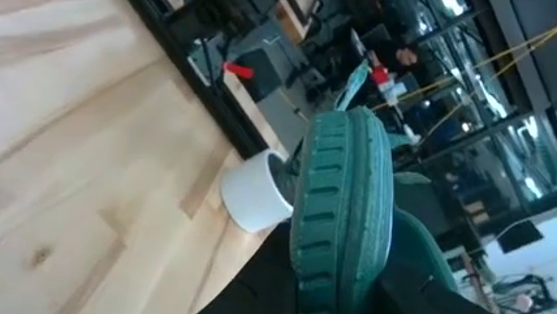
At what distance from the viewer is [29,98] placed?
0.364 metres

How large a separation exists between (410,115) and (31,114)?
4642 mm

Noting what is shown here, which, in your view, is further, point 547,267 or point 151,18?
point 547,267

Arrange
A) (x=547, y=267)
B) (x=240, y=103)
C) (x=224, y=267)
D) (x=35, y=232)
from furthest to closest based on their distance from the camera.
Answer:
(x=547, y=267) > (x=240, y=103) > (x=224, y=267) > (x=35, y=232)

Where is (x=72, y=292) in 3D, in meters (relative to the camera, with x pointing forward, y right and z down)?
(0.313, -0.152, 0.100)

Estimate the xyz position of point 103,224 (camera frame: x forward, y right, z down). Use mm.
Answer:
(369, -151, 59)

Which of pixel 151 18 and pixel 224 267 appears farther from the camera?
pixel 151 18

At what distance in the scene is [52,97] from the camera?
0.388 metres

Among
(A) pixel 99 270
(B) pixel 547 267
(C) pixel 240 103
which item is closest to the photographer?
(A) pixel 99 270

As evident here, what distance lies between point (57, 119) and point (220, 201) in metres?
0.229

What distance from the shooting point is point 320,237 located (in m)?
0.083

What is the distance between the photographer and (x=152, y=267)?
0.395m

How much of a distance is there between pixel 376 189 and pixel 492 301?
3.856m

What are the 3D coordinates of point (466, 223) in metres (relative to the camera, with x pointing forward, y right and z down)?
(4.082, 1.841, 0.650)

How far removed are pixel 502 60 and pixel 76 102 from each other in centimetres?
488.9

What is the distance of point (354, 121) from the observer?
10.0cm

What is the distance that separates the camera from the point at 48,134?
36.3 cm

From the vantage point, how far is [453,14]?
14.215ft

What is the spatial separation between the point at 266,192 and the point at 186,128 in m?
0.137

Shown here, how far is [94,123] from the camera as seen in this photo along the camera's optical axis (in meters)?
0.418

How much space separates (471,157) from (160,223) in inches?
192.46

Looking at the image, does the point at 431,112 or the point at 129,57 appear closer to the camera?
the point at 129,57

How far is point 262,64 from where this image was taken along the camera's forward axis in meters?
2.226
